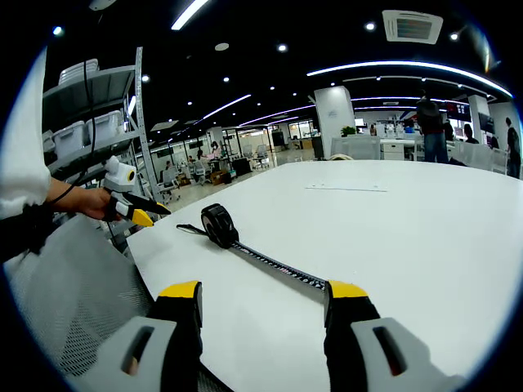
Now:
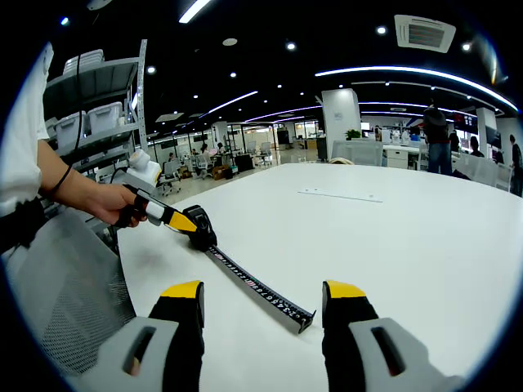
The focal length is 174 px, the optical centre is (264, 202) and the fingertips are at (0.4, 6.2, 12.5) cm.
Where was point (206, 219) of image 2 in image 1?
[228, 215]
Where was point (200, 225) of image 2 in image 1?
[223, 222]
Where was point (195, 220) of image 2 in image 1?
[217, 217]
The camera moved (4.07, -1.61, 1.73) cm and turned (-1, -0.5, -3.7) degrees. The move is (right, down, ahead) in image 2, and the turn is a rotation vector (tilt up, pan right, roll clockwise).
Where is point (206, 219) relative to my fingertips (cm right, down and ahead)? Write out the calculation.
Same point in image 1: (228, 215)
Lens distortion: too large to triangulate
Depth by eye ≈ 33.6 cm
Right of the camera ≈ -11.7 cm
Down from the camera ≈ 3.4 cm
From the fingertips = (right, down, depth) - fingertips = (-11.7, 3.4, 33.6) - (0.4, 6.2, 12.5) = (-12.1, -2.8, 21.1) cm
If I closed now, would that point be between the fingertips? no
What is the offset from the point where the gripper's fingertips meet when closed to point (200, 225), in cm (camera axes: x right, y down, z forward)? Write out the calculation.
Same point in image 1: (223, 222)
Lens distortion: too large to triangulate
Depth by eye ≈ 32.3 cm
Right of the camera ≈ -12.5 cm
Down from the camera ≈ 4.6 cm
From the fingertips = (right, down, depth) - fingertips = (-12.5, 4.6, 32.3) - (0.4, 6.2, 12.5) = (-12.9, -1.6, 19.8) cm
If I closed now, would that point be between the fingertips? no
